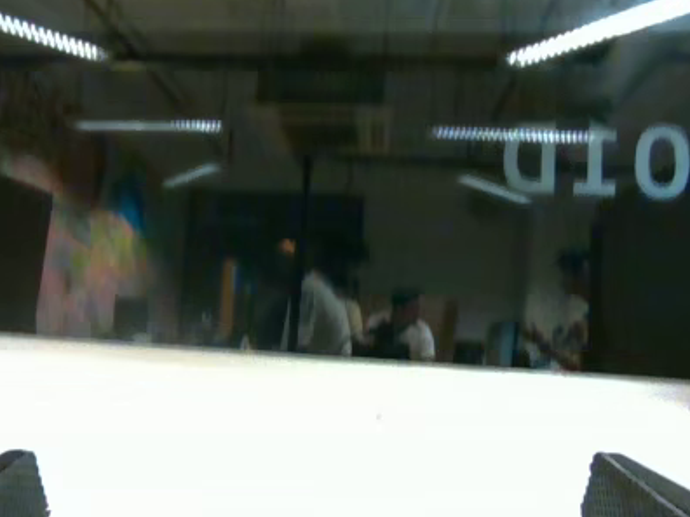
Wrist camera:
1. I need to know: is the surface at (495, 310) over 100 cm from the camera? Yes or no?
no
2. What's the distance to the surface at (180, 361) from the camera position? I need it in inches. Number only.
26.5
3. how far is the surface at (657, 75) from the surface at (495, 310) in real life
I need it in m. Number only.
0.355
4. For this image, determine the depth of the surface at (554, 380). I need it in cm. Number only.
64.9
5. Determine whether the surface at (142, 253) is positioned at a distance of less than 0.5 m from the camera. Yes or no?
no
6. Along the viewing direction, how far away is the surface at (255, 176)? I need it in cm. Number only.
75.8
